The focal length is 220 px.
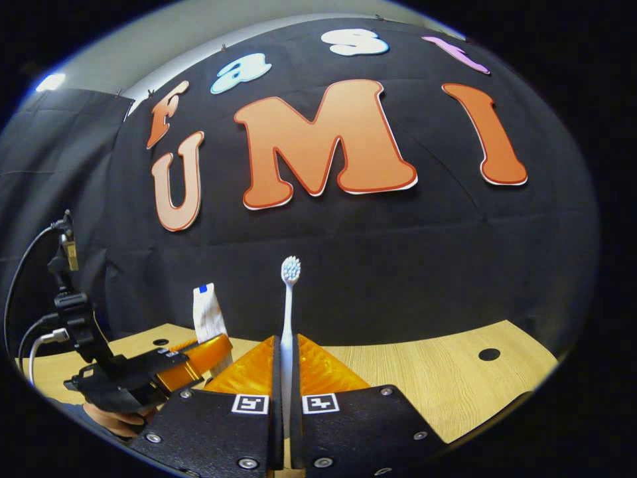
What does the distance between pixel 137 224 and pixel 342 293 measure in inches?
28.53

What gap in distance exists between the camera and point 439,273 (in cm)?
35.9

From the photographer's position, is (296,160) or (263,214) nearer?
(296,160)

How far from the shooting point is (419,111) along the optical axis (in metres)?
0.312

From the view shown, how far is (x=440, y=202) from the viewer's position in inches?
13.14

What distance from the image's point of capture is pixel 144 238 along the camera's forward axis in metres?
0.556

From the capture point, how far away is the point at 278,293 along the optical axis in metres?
0.456

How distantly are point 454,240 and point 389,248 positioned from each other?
13.1 cm

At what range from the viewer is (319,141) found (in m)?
0.370

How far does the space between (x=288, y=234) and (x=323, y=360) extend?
0.337 m

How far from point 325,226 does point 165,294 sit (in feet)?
2.010

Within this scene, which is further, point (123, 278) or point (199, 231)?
point (123, 278)

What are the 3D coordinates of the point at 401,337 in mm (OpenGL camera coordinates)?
(198, -245, -407)

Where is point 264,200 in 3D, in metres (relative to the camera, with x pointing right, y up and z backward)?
(-0.109, 0.090, -0.422)

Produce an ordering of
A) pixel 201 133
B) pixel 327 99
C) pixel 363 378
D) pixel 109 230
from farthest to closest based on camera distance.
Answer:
pixel 109 230
pixel 201 133
pixel 327 99
pixel 363 378

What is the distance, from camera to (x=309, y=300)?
0.441m

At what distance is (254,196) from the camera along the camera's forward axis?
1.398 feet

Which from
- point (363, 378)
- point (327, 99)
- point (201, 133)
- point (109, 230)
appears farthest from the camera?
point (109, 230)

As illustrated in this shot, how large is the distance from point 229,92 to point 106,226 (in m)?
0.744

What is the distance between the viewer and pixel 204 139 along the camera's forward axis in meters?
0.451

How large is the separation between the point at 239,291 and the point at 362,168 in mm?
416

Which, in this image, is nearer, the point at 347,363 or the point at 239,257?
the point at 347,363

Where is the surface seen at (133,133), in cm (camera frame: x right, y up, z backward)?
(-76.9, 55.0, -54.4)
